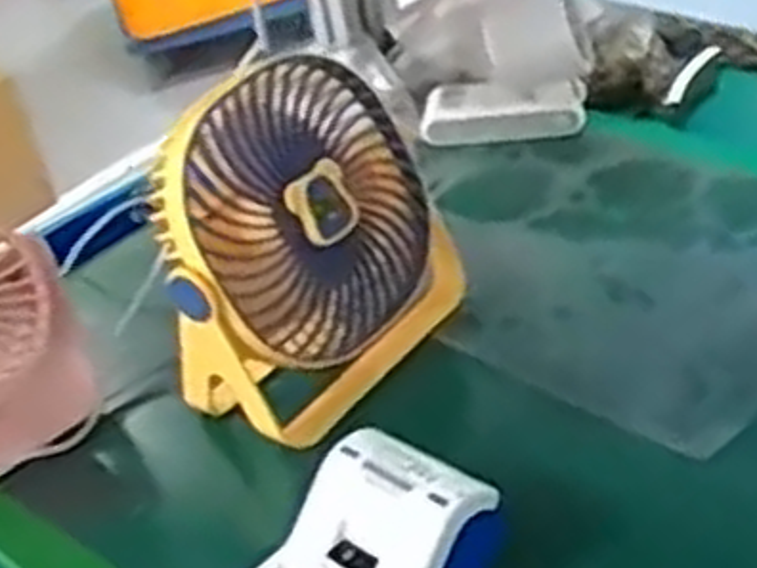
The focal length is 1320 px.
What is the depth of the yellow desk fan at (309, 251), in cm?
68.1
